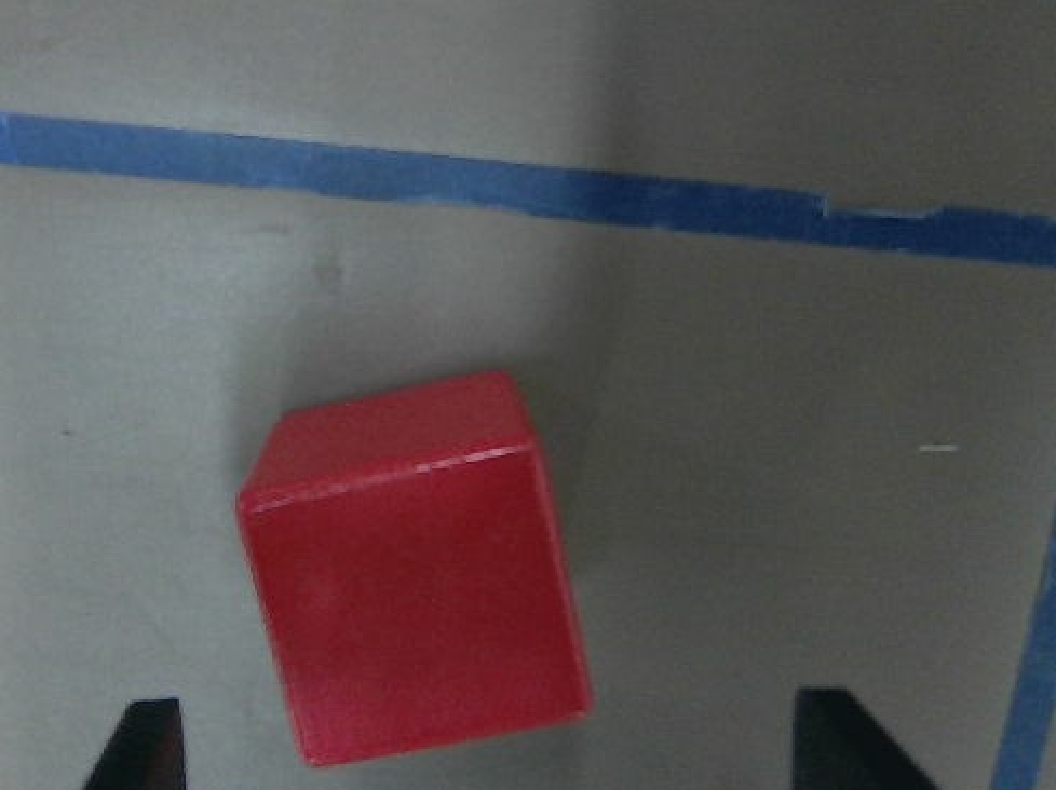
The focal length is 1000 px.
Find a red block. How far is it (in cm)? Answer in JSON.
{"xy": [417, 573], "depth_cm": 15.7}
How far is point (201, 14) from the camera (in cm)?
18.6
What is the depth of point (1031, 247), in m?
0.192
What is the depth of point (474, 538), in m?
0.156
